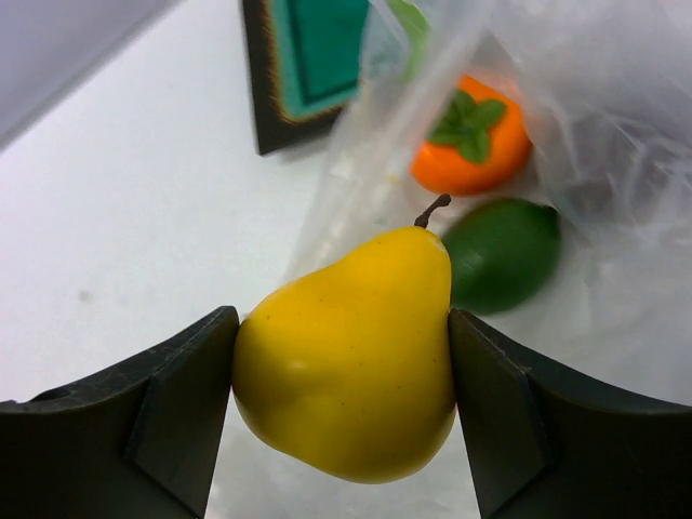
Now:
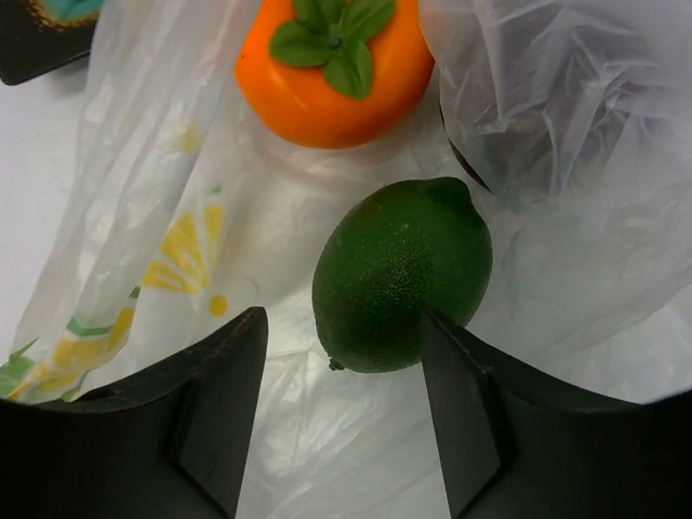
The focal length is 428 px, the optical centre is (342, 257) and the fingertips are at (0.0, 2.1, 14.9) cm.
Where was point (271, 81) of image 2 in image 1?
[424, 154]
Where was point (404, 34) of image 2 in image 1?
[511, 126]
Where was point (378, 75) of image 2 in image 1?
[493, 150]
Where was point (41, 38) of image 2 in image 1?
[282, 129]
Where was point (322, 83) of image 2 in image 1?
[456, 155]
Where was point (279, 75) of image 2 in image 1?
[429, 150]
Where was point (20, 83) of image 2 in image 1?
[264, 154]
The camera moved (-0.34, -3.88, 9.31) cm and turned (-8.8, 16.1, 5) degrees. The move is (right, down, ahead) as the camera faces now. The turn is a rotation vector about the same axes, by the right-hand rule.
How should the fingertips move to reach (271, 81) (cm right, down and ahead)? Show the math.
Match in image 1: (424, 154)
Lens distortion: small
Without the rotation = (424, 154) rotated by (8.8, -16.1, -5) degrees = (291, 81)
Parallax in x = 291 − 271 = 20 px
Pixels from centre = 291 − 342 = -51 px
Depth = (focal length × move right − pixels from centre × move ahead) ÷ parallax = (428 × (-0.34) − (-51) × 9.31) ÷ 20 = (-145.52 − (-474.81)) ÷ 20 = 329.29 ÷ 20 = 16.5 cm
Right of the camera = (x − centre x) × depth ÷ focal length = (271 − 342) × 16.5 ÷ 428 = -2.7 cm
Down from the camera = (y − centre y) × depth ÷ focal length = (81 − 257) × 16.5 ÷ 428 = -6.8 cm
From the fingertips = (right, down, depth) − fingertips = (-2.7, -6.8, 16.5) − (0.0, 2.1, 14.9) = (-2.7, -8.9, 1.6) cm
Between the fingers? no
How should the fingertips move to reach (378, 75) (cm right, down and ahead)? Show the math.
Match in image 1: (493, 150)
Lens distortion: small
Without the rotation = (493, 150) rotated by (8.8, -16.1, -5) degrees = (359, 77)
Parallax in x = 359 − 378 = -19 px
Pixels from centre = 359 − 342 = 17 px
Depth = (focal length × move right − pixels from centre × move ahead) ÷ parallax = (428 × (-0.34) − 17 × 9.31) ÷ (-19) = (-145.52 − 158.27) ÷ (-19) = -303.79 ÷ (-19) = 16.0 cm
Right of the camera = (x − centre x) × depth ÷ focal length = (378 − 342) × 16.0 ÷ 428 = 1.3 cm
Down from the camera = (y − centre y) × depth ÷ focal length = (75 − 257) × 16.0 ÷ 428 = -6.8 cm
From the fingertips = (right, down, depth) − fingertips = (1.3, -6.8, 16.0) − (0.0, 2.1, 14.9) = (1.3, -8.9, 1.1) cm
Between the fingers? no
